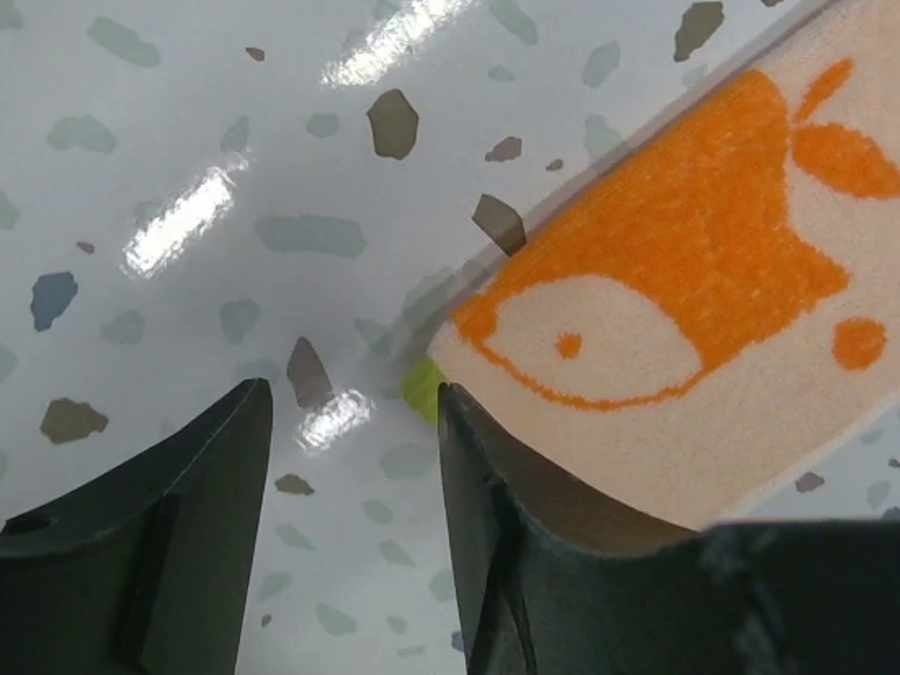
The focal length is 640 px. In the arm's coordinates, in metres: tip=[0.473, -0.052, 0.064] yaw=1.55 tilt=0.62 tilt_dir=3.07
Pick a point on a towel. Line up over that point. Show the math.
Towel: pixel (691, 335)
Going straight down, the gripper lands at: (353, 336)
Gap right in the picture ≈ 0.107 m
Gap up in the picture ≈ -0.001 m
Picture right, in the arm's axes = (cos(yaw), sin(yaw)) = (cos(1.55), sin(1.55)) = (0.021, 1.000)
Picture up, in the arm's axes = (-sin(yaw), cos(yaw)) = (-1.000, 0.021)
Move = gap right * picture right + gap up * picture up = 0.107 * (0.021, 1.000) + (-0.001) * (-1.000, 0.021) = (0.003, 0.107) m
Target = tip + move = (0.473, -0.052) + (0.003, 0.107) = (0.476, 0.055) m
Distance to move = sqrt(0.003^2 + 0.107^2) = 0.107 m
Lined up before the move (within 0.02 m)? 0.107 >= 0.02, so no
